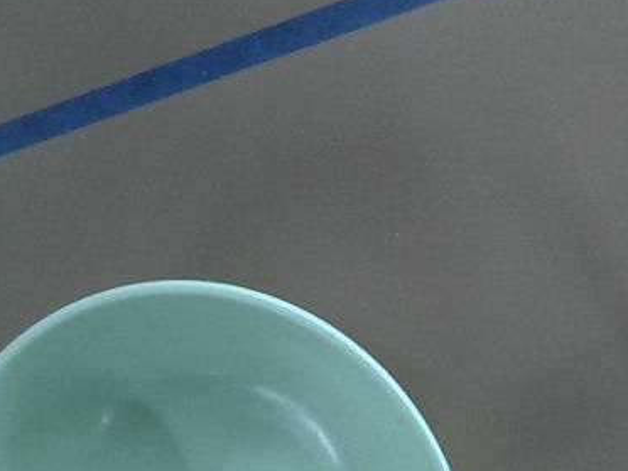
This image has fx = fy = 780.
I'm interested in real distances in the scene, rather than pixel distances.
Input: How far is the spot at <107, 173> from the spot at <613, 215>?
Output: 153 mm
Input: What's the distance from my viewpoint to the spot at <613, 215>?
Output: 221 mm
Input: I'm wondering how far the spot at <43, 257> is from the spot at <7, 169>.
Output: 31 mm
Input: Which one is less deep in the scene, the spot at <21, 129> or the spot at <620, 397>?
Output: the spot at <620, 397>
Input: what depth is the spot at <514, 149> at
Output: 227 mm
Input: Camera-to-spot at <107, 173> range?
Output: 249 mm
